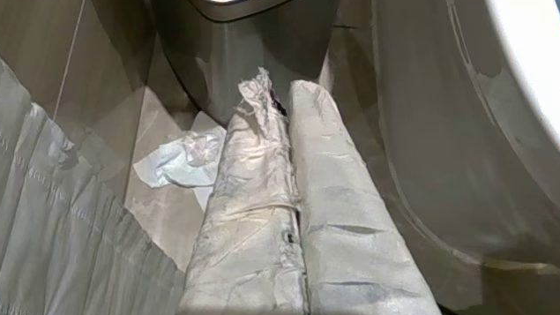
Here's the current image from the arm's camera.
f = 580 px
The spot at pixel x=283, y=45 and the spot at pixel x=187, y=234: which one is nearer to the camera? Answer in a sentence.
The spot at pixel x=283, y=45 is the nearer one.

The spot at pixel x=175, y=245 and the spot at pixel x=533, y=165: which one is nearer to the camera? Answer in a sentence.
The spot at pixel x=533, y=165 is the nearer one.

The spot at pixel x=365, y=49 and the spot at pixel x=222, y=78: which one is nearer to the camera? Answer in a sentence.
The spot at pixel x=222, y=78 is the nearer one.

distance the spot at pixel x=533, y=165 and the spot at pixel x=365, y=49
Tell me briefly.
~51 centimetres

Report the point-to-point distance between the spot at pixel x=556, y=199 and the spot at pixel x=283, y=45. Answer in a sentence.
I'd say 33 centimetres.

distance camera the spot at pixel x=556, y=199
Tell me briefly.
Approximately 36 centimetres.

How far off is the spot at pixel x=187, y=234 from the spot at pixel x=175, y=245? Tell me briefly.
Looks like 2 centimetres.

